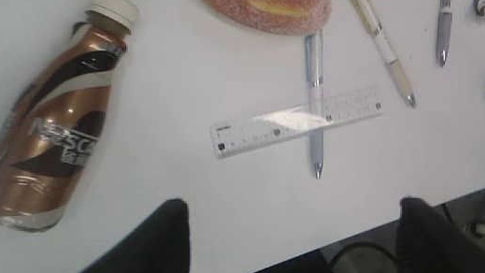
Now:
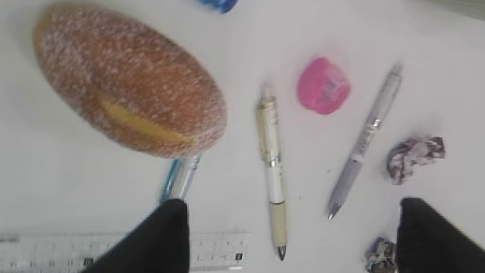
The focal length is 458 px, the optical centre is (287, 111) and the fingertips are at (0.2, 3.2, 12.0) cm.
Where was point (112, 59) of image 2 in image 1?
out of view
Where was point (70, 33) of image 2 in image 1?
out of view
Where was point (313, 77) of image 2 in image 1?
out of view
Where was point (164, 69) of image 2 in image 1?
out of view
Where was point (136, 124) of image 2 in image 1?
[273, 8]
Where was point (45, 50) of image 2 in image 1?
out of view
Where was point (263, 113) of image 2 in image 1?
out of view
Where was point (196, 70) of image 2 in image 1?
out of view
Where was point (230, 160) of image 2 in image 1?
[343, 39]
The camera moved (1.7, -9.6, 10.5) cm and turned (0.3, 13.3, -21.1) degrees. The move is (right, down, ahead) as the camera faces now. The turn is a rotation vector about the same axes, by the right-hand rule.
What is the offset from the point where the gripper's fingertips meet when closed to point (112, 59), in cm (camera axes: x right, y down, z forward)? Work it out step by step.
In image 1: out of view, so can't triangulate
Depth ≈ 21.9 cm
Right of the camera = (x − centre x) × depth ÷ focal length = (112 − 287) × 21.9 ÷ 458 = -8.4 cm
Down from the camera = (y − centre y) × depth ÷ focal length = (59 − 111) × 21.9 ÷ 458 = -2.5 cm
From the fingertips = (right, down, depth) − fingertips = (-8.4, -2.5, 21.9) − (0.2, 3.2, 12.0) = (-8.6, -5.7, 9.9) cm
Between the fingers? no
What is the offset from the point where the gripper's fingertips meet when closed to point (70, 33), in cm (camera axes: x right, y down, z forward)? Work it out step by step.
In image 1: out of view, so can't triangulate
Depth ≈ 22.0 cm
Right of the camera = (x − centre x) × depth ÷ focal length = (70 − 287) × 22.0 ÷ 458 = -10.4 cm
Down from the camera = (y − centre y) × depth ÷ focal length = (33 − 111) × 22.0 ÷ 458 = -3.7 cm
From the fingertips = (right, down, depth) − fingertips = (-10.4, -3.7, 22.0) − (0.2, 3.2, 12.0) = (-10.6, -6.9, 10.0) cm
Between the fingers? no
